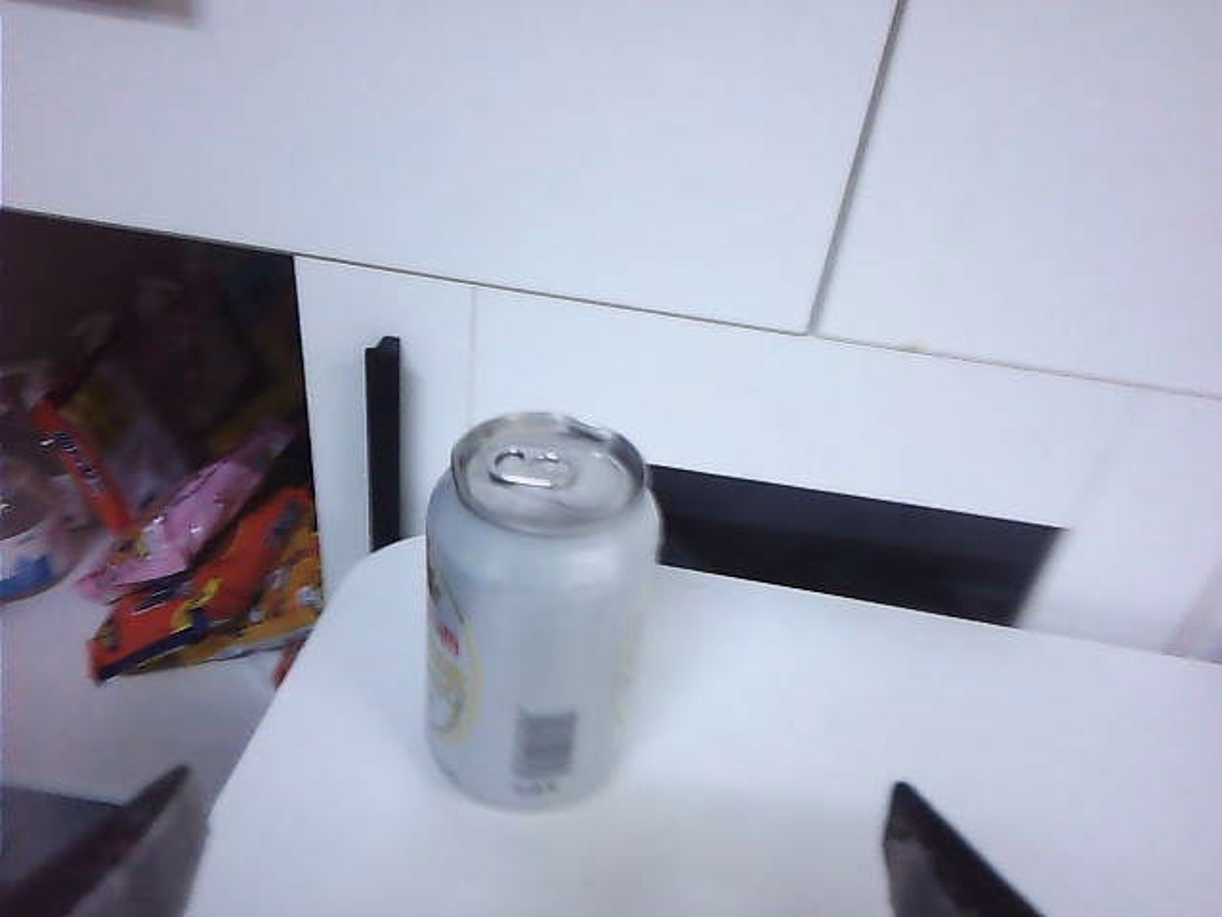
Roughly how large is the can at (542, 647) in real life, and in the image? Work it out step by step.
Physical size ≈ 12.2 cm
Opposite edges: (542, 413), (542, 807)
Size in pixels = 807 - 413 = 394 px
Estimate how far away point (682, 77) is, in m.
0.282
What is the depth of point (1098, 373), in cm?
32.4
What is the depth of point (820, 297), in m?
0.318
